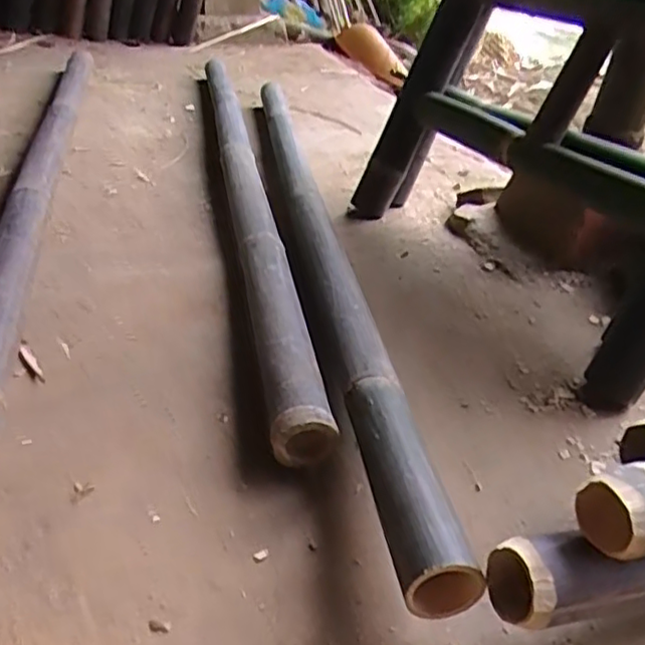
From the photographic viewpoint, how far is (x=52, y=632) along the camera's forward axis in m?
0.554

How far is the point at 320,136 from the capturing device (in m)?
1.396

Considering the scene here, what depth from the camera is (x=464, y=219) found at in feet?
3.701

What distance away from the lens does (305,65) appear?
1614 mm

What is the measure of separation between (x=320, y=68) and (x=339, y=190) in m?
0.471

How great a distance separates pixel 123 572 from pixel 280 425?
7.69 inches

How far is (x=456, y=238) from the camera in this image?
109.8cm

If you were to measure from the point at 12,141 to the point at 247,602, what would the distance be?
45.21 inches

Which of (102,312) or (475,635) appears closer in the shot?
(475,635)

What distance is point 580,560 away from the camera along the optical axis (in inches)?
19.90

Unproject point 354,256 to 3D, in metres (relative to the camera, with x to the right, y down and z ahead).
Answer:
(0.049, -0.102, 1.028)

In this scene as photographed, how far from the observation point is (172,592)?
0.589m

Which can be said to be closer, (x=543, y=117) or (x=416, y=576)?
(x=416, y=576)

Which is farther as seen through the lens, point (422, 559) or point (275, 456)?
point (275, 456)

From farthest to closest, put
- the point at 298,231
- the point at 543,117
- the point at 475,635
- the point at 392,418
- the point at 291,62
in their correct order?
1. the point at 291,62
2. the point at 298,231
3. the point at 543,117
4. the point at 392,418
5. the point at 475,635

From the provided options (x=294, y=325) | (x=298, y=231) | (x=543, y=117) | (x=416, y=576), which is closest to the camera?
(x=416, y=576)

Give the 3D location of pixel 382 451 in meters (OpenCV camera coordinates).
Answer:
(0.055, 0.119, 0.613)

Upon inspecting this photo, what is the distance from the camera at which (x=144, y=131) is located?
1506 mm

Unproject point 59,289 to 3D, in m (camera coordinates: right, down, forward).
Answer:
(-0.364, -0.045, 0.920)

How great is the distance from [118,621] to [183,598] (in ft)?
0.185

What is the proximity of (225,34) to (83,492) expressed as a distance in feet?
4.150

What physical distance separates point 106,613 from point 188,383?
11.78 inches

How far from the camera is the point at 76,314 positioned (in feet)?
2.960
